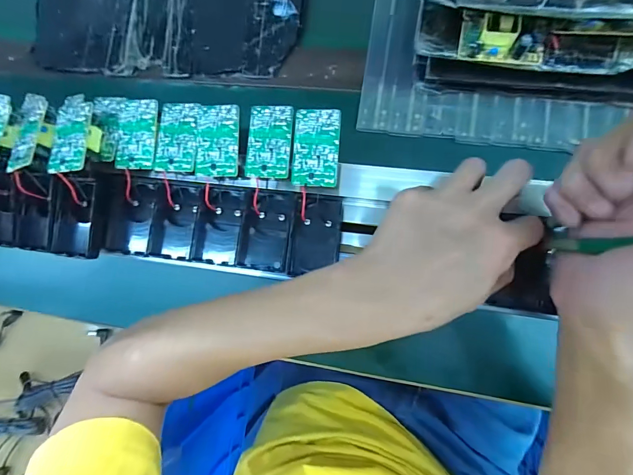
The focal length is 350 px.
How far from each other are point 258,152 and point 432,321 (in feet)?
0.627

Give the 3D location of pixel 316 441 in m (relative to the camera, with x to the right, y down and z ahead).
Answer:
(0.000, 0.245, 0.427)

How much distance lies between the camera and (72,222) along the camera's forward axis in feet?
1.086

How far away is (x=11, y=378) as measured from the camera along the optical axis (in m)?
0.428

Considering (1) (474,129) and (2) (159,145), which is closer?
(2) (159,145)

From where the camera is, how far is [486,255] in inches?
8.45

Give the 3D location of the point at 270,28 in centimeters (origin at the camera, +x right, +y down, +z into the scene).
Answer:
(-5.3, -23.7, 40.1)

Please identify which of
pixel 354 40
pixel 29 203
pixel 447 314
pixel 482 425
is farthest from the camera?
pixel 482 425

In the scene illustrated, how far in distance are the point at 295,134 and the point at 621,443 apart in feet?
1.001

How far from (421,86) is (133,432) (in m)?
0.389

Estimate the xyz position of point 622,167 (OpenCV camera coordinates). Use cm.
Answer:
(16.0, -3.7, 19.1)

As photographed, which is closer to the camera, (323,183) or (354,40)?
(323,183)

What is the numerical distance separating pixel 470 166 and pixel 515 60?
0.117 m

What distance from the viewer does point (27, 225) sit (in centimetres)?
32.8

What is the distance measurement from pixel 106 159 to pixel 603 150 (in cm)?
36.9

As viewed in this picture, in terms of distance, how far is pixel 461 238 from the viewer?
21.9cm

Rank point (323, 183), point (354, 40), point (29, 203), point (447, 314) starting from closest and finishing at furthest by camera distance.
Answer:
point (447, 314) < point (323, 183) < point (29, 203) < point (354, 40)

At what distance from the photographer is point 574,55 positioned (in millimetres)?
291

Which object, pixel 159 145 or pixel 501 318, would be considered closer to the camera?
pixel 159 145

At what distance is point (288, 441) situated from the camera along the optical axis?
436 mm

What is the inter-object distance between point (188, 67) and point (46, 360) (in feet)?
1.291

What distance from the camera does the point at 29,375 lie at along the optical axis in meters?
0.419

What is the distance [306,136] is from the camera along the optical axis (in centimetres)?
29.6
